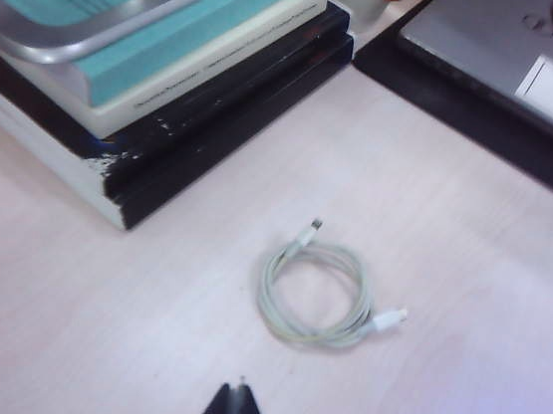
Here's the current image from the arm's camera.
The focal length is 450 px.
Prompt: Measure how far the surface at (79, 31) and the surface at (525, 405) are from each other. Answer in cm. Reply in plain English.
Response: The real-world distance between the surface at (79, 31) and the surface at (525, 405) is approximately 35.5 cm.

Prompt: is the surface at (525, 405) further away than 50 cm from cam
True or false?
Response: false

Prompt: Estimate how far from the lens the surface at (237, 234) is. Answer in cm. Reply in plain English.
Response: The camera sees the surface at (237, 234) at a depth of 32.0 cm.

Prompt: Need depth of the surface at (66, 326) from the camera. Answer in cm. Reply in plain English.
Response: From where the picture was taken, the surface at (66, 326) is about 26.3 cm away.

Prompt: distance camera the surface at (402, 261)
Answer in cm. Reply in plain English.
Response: The surface at (402, 261) lies at roughly 33.4 cm from the camera.

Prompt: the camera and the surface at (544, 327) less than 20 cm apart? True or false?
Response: false

